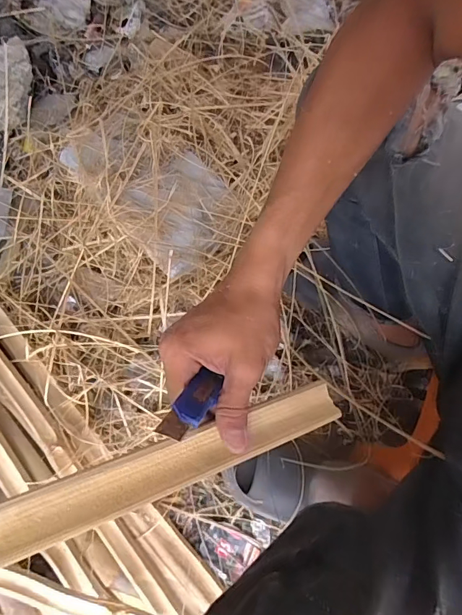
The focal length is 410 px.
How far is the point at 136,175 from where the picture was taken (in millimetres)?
731

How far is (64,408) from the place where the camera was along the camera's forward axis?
0.714 metres

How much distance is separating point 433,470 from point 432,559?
12.8 cm

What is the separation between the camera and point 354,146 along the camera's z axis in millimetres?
310

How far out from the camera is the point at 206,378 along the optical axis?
31.0 cm

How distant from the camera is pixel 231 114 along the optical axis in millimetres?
750

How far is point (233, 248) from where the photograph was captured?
744 millimetres

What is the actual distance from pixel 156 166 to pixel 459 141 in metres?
0.504

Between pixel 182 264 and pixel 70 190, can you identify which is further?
pixel 70 190

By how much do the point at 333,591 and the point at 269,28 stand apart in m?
1.018

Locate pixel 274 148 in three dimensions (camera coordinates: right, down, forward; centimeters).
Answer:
(7.7, -30.3, 74.6)

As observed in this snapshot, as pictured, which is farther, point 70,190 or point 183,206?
point 70,190

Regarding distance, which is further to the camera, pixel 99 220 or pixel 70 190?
pixel 70 190

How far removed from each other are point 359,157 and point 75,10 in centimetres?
95.8

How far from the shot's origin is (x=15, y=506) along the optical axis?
0.251m

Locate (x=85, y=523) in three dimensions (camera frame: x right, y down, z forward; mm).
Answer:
(-90, 127, 259)

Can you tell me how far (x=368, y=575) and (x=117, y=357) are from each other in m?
0.501

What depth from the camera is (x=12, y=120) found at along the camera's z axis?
844mm

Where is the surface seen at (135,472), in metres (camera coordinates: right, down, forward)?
(-0.065, 0.107, 0.285)

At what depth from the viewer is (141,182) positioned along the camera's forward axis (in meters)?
0.733

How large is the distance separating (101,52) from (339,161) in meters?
0.859
